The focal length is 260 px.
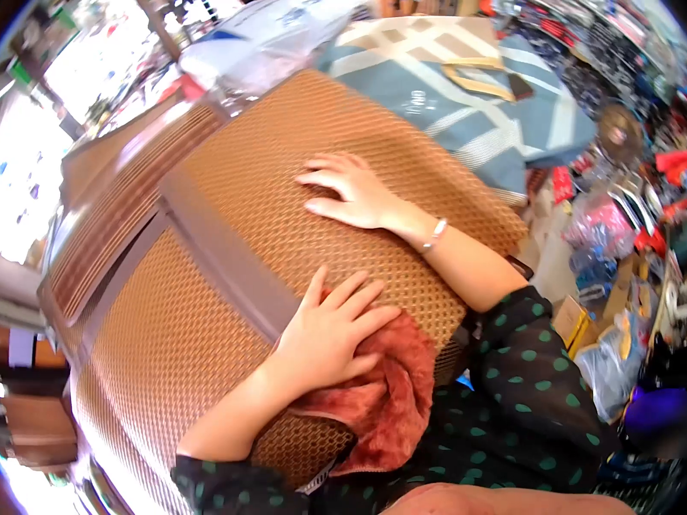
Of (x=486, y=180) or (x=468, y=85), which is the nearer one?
(x=486, y=180)

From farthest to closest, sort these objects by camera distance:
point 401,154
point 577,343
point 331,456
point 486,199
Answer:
point 577,343 → point 401,154 → point 486,199 → point 331,456

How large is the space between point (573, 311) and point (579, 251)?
0.679 metres

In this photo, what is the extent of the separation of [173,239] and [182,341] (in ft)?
0.553

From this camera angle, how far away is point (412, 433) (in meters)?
0.220

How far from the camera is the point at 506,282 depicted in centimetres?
28.9

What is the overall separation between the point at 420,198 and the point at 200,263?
0.333 meters

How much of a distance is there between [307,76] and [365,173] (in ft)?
0.860

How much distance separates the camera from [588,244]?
116.9 cm

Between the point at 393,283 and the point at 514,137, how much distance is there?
0.342 m

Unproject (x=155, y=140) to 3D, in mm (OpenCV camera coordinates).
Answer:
(-421, -261, 435)

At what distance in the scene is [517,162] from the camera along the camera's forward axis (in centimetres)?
35.5

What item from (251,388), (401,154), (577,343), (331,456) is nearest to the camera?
(251,388)

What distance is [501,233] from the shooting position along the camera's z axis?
334mm

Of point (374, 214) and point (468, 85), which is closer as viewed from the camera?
point (374, 214)

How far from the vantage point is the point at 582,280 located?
4.083 ft

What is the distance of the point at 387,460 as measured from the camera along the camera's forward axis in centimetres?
19.4

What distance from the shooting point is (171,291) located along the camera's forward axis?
33.7 centimetres

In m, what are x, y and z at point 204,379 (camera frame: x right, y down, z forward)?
(-0.189, 0.165, 0.295)

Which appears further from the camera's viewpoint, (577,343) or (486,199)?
(577,343)

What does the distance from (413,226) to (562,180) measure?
3.373 ft

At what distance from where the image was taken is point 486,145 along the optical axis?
36.6cm

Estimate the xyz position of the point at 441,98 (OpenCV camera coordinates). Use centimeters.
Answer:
(19.6, -32.2, 43.6)
